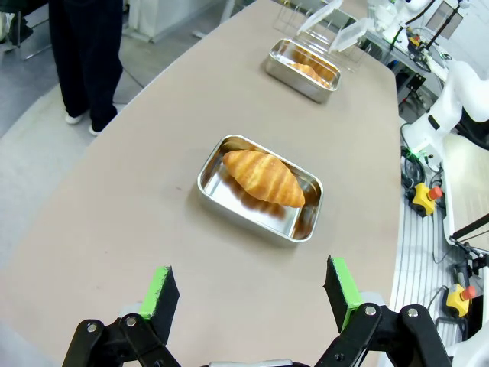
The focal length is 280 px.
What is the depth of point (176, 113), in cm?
49.3
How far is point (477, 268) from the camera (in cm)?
70.5
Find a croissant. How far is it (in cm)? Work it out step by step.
Position in the image: (260, 172)
Edges: (225, 166), (300, 186)
Apparent size = sqrt((300 - 225)^2 + (186 - 166)^2) = 78 px
Actual size: about 12.3 cm
Depth = focal length * actual size / apparent size = 280 * 12.3 / 78 = 44.2 cm
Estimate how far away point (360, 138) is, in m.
0.633
